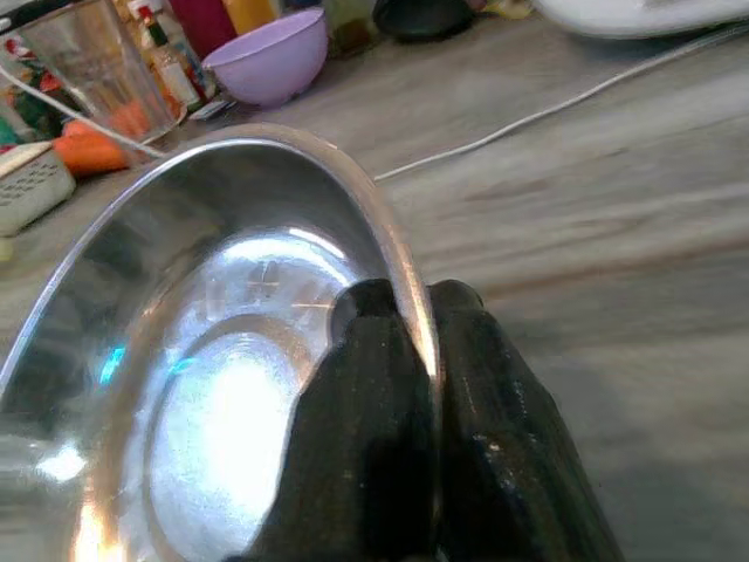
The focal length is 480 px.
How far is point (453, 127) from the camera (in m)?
0.30
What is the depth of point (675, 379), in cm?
12.8
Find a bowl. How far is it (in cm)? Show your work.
Position in the image: (269, 64)
Endpoints: (226, 87), (327, 37)
Span in pixels = √((327 - 226)² + (87 - 37)²) = 113 px
Real span ≈ 10.9 cm
Distance from the camera = focal length · real span / span in pixels = 480 · 10.9 / 113 = 46.3 cm
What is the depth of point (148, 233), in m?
0.16
